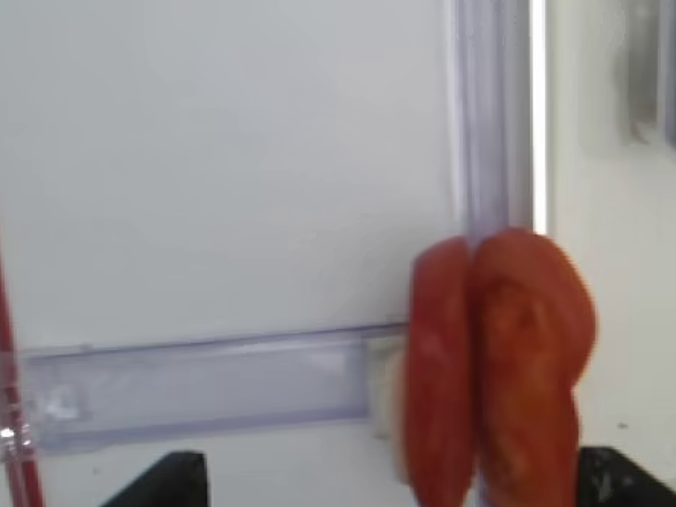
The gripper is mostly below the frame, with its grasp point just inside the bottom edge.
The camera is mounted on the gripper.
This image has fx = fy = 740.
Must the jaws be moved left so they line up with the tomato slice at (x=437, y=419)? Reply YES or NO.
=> NO
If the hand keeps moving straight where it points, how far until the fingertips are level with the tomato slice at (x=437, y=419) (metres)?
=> 0.072
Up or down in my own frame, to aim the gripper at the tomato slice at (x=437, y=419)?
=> down
